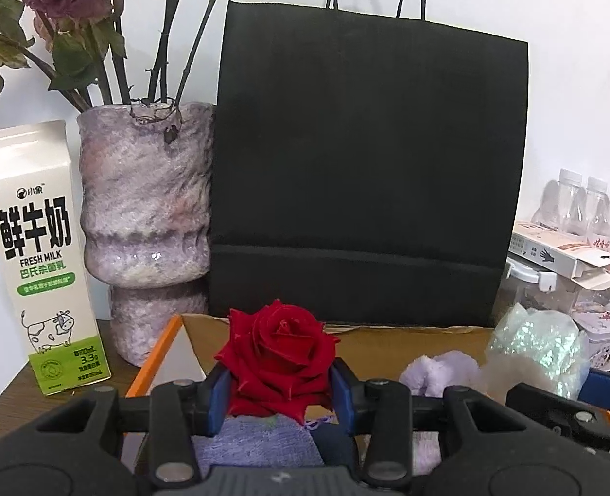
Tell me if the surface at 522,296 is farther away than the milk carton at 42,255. Yep.
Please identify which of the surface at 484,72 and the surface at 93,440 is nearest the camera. The surface at 93,440.
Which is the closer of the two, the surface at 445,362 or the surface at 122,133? The surface at 445,362.
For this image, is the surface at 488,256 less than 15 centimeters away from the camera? Nope.
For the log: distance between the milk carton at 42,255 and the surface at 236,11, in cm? 24.2 centimeters.
